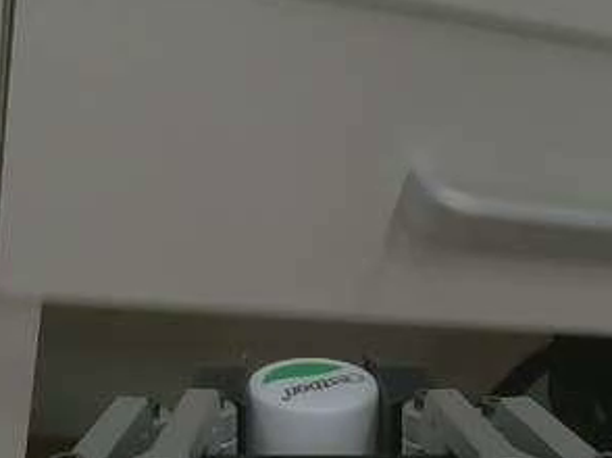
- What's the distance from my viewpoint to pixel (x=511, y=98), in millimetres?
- It's roughly 296mm from the lens.
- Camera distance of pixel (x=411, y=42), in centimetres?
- 27.6cm.
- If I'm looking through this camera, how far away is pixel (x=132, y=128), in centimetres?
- About 27.2cm.
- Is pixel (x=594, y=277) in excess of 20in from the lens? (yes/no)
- No
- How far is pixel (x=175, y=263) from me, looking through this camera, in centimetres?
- Roughly 30.3cm from the viewpoint.
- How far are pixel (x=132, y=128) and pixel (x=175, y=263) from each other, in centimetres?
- That's roughly 5.7cm.
